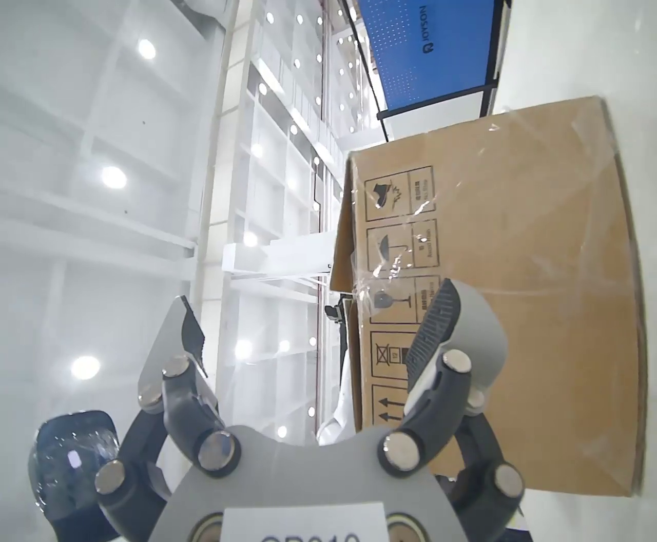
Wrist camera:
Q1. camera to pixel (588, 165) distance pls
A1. Around 5.1 inches.

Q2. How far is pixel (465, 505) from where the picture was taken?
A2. Around 2.4 inches.

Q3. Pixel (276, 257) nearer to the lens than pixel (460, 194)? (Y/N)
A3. N.

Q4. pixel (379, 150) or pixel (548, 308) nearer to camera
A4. Pixel (548, 308).

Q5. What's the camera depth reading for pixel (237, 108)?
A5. Around 148.2 inches.

